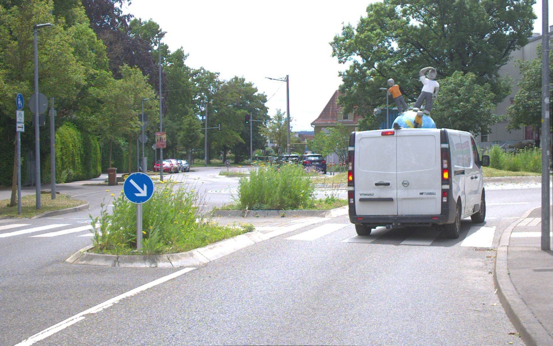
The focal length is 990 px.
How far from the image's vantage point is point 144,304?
9799mm

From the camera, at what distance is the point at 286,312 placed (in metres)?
9.49

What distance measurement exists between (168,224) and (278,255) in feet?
5.66

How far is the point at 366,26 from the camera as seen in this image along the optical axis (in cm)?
7864

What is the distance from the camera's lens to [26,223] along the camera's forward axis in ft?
74.6

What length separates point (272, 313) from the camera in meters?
9.47

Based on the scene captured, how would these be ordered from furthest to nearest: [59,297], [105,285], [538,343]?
[105,285] → [59,297] → [538,343]

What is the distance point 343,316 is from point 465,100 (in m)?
55.7

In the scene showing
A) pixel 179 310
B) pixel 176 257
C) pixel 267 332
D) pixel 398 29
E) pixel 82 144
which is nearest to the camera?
pixel 267 332

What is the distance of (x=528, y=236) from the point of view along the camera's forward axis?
1772cm

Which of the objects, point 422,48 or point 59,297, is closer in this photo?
point 59,297

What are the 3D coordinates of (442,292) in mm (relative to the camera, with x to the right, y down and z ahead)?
(1882, 1365, 11063)

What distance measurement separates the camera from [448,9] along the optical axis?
238 ft

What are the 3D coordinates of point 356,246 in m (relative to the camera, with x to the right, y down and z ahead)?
(1.32, 1.24, 15.94)

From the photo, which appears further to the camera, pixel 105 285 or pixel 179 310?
pixel 105 285

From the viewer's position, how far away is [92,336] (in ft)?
26.7

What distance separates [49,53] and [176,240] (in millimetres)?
17494

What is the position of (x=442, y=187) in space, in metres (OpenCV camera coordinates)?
(2.80, 0.30, 16.48)

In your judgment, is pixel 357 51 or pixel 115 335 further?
pixel 357 51

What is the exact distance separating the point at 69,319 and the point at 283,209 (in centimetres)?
1492

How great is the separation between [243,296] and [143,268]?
260 cm

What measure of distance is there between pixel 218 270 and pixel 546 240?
6.83 meters

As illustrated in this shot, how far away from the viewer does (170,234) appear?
14.1 m
